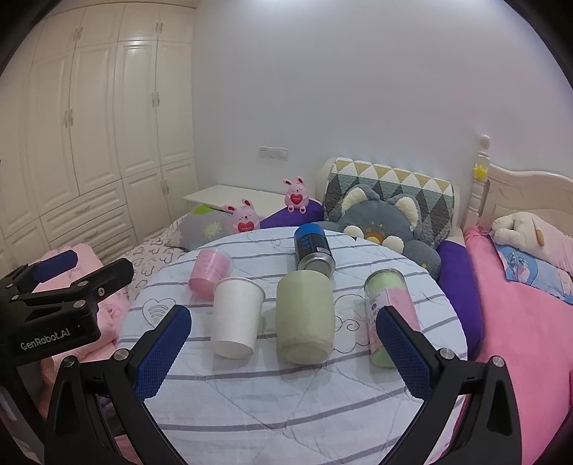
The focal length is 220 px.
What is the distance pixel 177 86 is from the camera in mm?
1435

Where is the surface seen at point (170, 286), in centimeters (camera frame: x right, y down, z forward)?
(-20.0, 7.4, 35.4)

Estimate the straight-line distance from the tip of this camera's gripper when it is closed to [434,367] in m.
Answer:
0.09

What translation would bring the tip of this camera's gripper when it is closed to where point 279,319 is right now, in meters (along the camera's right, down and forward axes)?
(-0.005, 0.049, 0.115)

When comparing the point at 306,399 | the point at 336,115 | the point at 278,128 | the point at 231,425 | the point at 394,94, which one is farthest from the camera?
the point at 278,128

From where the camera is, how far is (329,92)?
101.9 centimetres

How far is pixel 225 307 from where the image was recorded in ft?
0.82

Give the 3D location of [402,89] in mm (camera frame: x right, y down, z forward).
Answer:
(608, -794, 792)

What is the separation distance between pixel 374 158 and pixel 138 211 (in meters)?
1.83

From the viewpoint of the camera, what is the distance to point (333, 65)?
92.1cm

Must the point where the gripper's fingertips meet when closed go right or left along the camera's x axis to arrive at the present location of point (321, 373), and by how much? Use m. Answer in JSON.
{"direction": "right", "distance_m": 0.044}

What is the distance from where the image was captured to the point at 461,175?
81.5 cm

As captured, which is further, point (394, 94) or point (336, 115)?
point (336, 115)

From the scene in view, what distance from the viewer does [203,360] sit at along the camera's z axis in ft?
0.78

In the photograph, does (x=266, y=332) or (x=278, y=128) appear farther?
(x=278, y=128)

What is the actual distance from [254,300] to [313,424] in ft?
0.54

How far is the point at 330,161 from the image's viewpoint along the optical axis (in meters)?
1.14

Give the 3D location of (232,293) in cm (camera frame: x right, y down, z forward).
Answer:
(-6.1, 6.0, 26.2)

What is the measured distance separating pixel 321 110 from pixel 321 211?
617 mm

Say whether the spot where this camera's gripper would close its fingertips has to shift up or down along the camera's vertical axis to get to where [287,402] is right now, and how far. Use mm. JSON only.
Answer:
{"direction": "down", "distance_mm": 133}

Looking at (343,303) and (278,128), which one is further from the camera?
(278,128)

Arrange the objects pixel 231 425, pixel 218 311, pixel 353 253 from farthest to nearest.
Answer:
pixel 353 253 > pixel 218 311 > pixel 231 425

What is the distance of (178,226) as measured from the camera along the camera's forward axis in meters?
1.32

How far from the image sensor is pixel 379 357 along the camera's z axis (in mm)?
209

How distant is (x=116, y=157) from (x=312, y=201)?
5.072 ft

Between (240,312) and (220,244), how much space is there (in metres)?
0.27

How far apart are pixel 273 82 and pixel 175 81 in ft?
3.30
